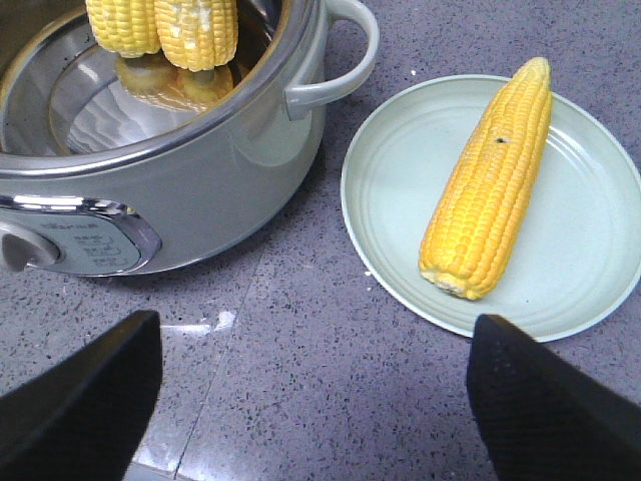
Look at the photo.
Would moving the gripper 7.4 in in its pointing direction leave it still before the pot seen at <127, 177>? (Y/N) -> N
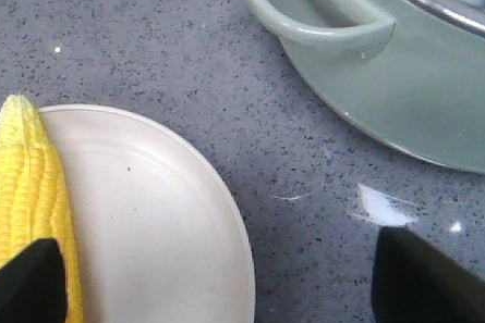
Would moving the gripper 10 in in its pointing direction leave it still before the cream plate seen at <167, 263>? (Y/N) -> N
